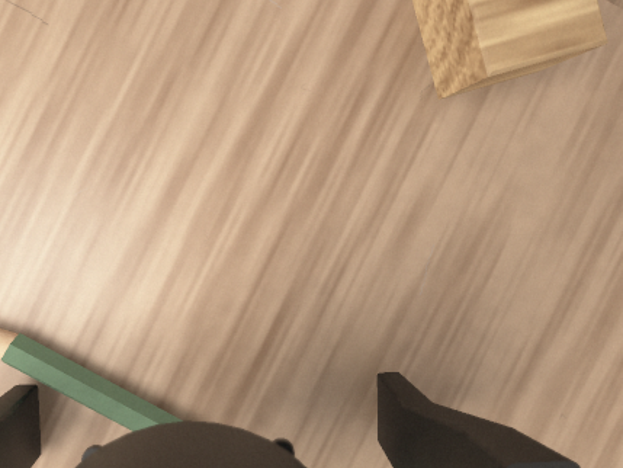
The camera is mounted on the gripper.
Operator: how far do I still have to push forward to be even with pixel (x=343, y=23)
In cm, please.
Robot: 1.0
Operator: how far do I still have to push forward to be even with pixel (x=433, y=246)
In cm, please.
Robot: 0.9
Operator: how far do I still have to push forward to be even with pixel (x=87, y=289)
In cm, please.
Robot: 0.5
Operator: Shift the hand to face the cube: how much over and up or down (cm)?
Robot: right by 7.8, up by 11.6
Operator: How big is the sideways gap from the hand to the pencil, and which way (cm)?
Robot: left by 4.2
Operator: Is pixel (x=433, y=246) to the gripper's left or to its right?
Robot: right
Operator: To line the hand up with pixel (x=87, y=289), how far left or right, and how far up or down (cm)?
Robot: left by 3.8, up by 3.8
